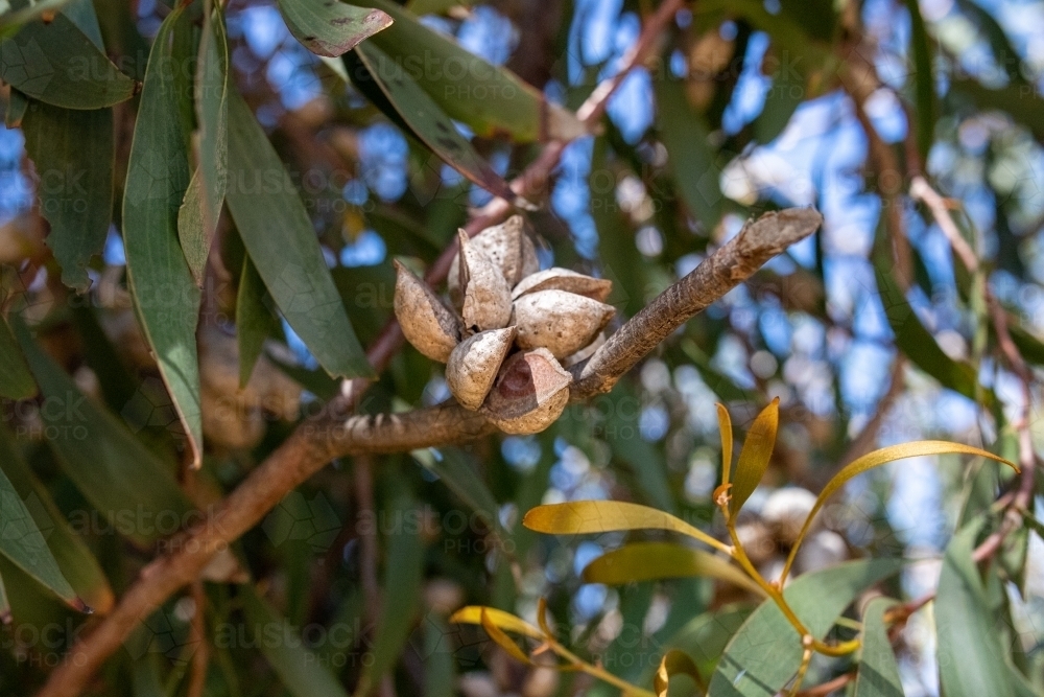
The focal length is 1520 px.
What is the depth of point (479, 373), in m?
0.355
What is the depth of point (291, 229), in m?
0.406
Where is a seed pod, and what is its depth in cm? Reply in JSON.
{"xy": [424, 316], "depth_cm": 37.5}
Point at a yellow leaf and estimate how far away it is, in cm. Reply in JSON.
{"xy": [878, 462], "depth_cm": 36.6}
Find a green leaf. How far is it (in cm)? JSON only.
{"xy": [286, 247], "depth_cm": 40.2}
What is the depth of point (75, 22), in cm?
40.4
